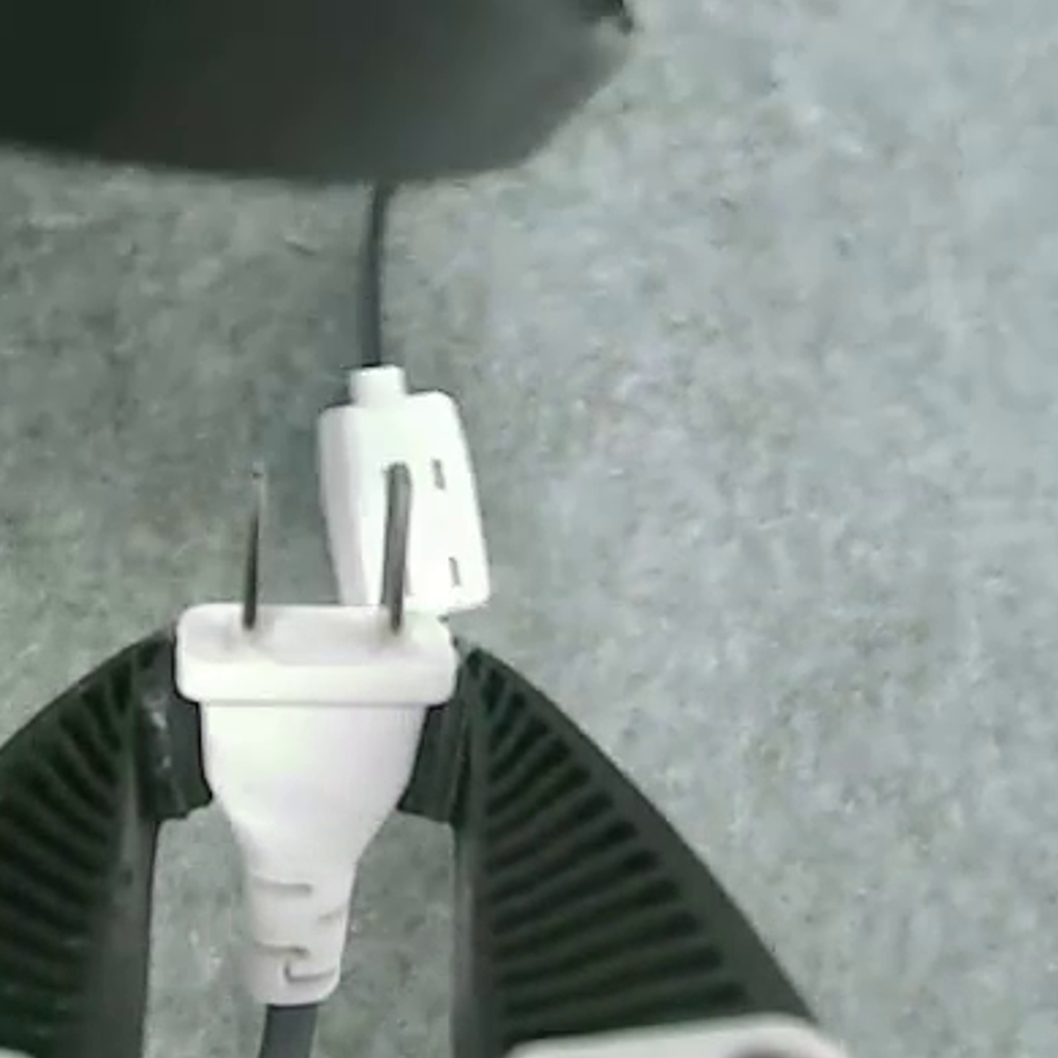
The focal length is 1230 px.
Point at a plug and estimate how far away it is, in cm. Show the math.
Pixel: (390, 425)
Edges: (325, 503), (475, 480)
Apparent size = √((475 - 325)² + (503 - 480)²) = 152 px
Actual size ≈ 3.5 cm
Distance from the camera = focal length × actual size / apparent size = 1230 × 3.5 / 152 = 28.3 cm
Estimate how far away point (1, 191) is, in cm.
26.1
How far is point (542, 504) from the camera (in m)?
0.31
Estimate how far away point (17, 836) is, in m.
0.10
